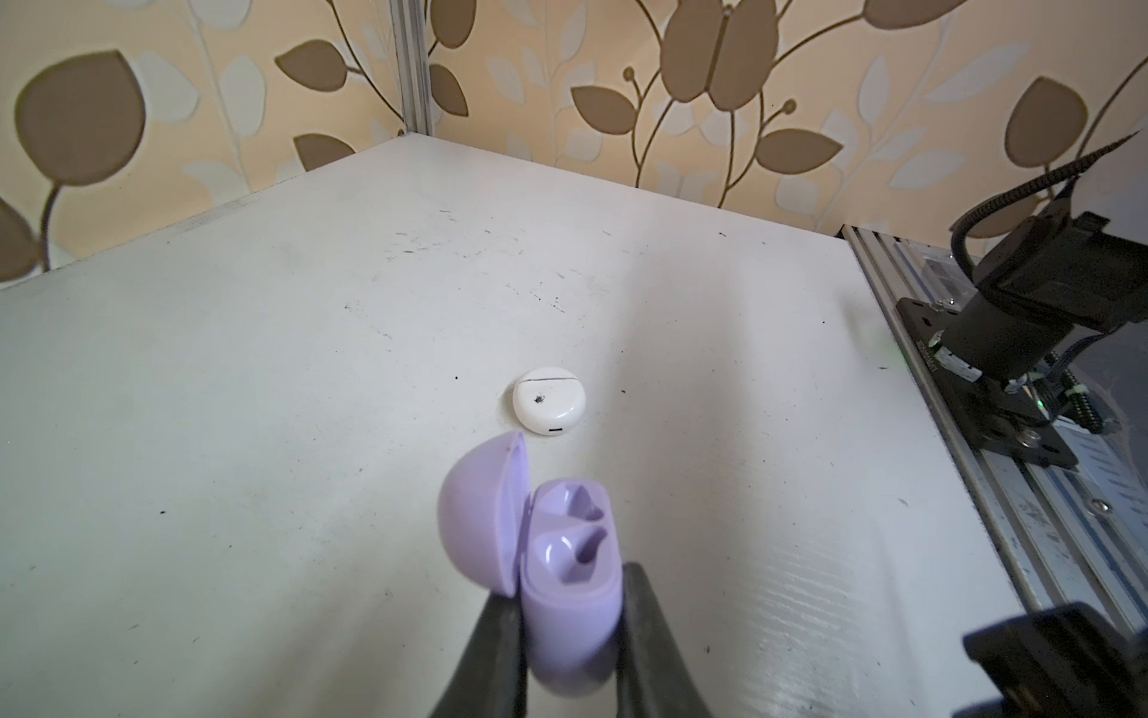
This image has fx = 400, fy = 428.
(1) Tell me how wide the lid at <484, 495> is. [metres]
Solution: 0.019 meters.
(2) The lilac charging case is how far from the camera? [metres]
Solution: 0.080 meters.
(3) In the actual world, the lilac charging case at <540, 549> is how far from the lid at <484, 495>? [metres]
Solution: 0.016 meters.
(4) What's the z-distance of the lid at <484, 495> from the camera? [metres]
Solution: 0.085 meters.
